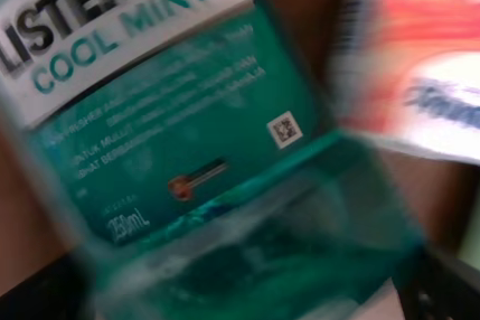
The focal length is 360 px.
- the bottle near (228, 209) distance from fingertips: 0.03 meters
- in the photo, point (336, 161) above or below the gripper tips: above
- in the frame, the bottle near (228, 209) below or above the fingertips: above
